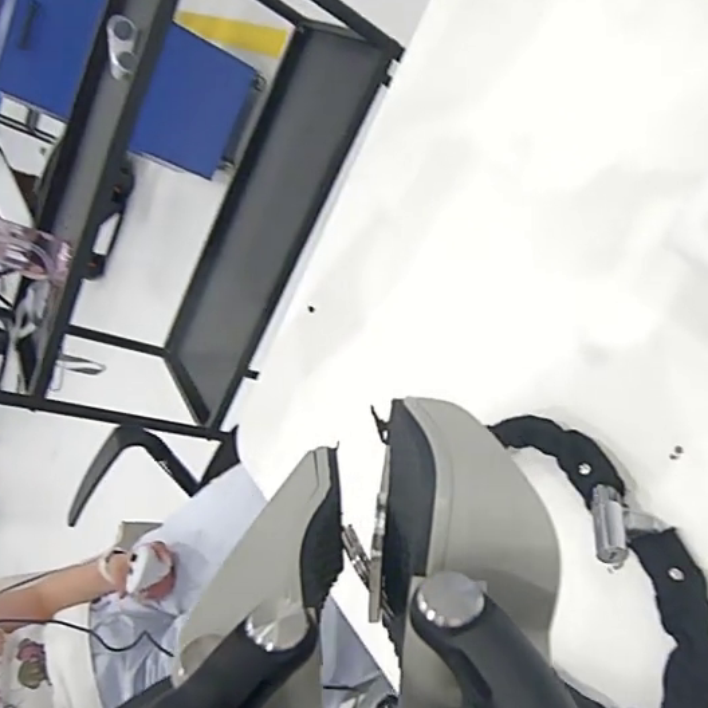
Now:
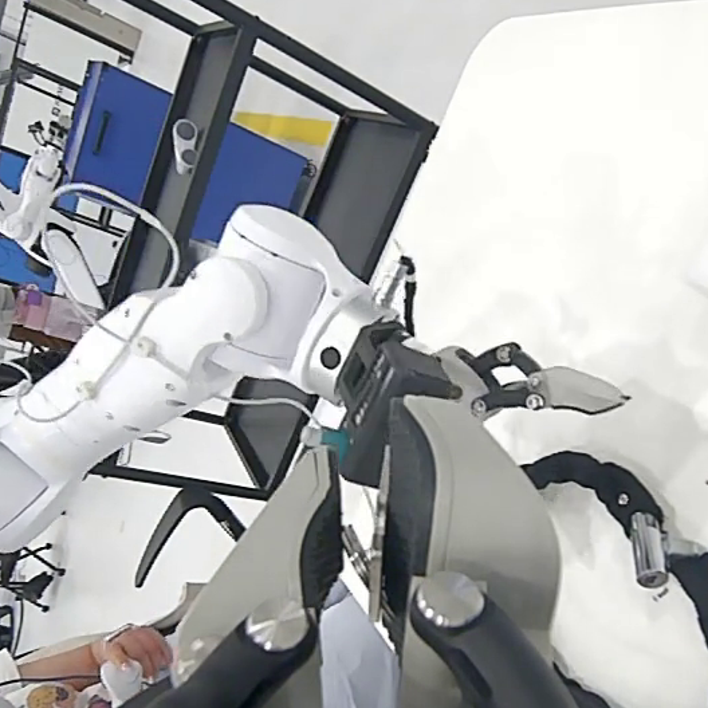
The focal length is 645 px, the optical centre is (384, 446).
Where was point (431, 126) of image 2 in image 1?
[395, 46]
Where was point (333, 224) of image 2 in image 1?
[283, 146]
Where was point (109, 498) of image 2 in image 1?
[39, 425]
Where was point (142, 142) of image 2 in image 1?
[74, 39]
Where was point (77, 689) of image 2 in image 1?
[6, 632]
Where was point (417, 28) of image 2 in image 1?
out of view
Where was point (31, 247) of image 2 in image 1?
out of view
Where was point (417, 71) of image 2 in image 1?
out of view
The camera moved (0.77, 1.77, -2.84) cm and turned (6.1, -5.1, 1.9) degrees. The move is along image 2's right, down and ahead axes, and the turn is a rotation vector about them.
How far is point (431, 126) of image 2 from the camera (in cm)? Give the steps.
In image 1: (395, 46)
Lens distortion: too large to triangulate
Depth ≈ 109.3 cm
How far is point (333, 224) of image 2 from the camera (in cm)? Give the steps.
In image 1: (283, 146)
Lens distortion: small
Without the rotation = (283, 146) rotated by (-6.1, 5.1, -1.9) degrees = (336, 231)
Disparity in y = 231 - 224 = 7 px, too small to triangulate
Depth ≈ 134.5 cm
